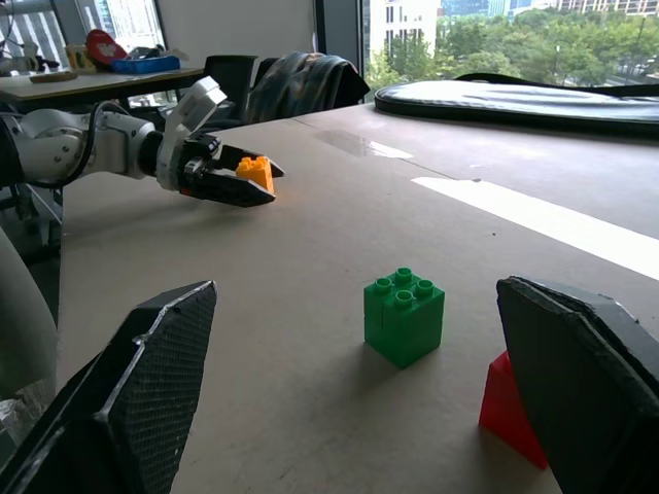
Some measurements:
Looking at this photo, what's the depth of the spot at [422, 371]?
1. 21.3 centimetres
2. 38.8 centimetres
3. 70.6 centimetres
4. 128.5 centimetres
1.
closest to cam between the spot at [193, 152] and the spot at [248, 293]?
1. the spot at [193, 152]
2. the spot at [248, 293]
2.
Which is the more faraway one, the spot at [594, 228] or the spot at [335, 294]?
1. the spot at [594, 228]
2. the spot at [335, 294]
1.
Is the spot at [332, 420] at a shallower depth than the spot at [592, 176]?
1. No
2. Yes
2.
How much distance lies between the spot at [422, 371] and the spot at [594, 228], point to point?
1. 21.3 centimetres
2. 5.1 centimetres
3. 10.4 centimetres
1.
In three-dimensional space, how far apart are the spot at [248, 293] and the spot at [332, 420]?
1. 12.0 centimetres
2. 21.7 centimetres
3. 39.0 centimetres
1.
